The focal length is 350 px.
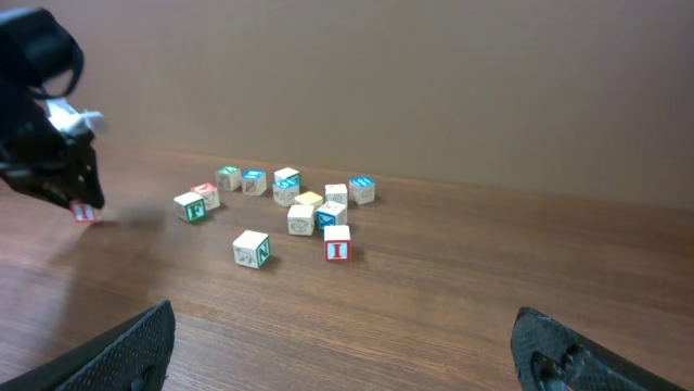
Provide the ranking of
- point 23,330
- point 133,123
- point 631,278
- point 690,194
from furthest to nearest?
point 133,123 > point 690,194 > point 631,278 > point 23,330

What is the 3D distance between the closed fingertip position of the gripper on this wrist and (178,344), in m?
0.273

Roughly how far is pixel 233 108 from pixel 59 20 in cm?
40.6

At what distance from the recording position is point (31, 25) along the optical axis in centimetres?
35.5

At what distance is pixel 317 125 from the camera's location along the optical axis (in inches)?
25.18

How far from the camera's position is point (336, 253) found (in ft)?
1.338

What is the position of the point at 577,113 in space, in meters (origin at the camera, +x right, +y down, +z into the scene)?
(0.342, -0.118, 0.510)

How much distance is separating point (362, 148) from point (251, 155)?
235 millimetres

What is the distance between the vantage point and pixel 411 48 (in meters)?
0.537

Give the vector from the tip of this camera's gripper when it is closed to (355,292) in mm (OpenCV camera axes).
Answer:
(12, 67, 269)

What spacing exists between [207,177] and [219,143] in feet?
0.367

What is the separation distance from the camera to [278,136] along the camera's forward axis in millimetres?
674

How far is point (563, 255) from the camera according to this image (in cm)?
41.8

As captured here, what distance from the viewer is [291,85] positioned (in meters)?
0.620

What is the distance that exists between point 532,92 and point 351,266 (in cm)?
37.3

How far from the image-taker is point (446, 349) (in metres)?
0.301

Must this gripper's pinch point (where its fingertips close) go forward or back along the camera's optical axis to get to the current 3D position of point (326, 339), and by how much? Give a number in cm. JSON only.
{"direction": "forward", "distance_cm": 21.6}

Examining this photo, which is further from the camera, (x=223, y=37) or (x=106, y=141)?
(x=106, y=141)

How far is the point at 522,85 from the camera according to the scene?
0.515 m

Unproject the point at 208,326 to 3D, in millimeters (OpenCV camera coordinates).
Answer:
(-125, 122, 324)

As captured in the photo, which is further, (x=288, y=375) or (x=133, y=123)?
(x=133, y=123)

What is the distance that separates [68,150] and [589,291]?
58.5 centimetres

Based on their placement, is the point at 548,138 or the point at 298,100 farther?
the point at 298,100

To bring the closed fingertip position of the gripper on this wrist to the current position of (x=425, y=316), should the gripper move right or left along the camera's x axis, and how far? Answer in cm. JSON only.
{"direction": "right", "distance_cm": 7.8}

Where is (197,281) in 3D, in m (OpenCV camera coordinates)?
(-0.158, 0.095, 0.380)

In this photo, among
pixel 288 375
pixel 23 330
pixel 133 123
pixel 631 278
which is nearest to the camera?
pixel 288 375

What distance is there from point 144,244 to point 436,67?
48.1cm
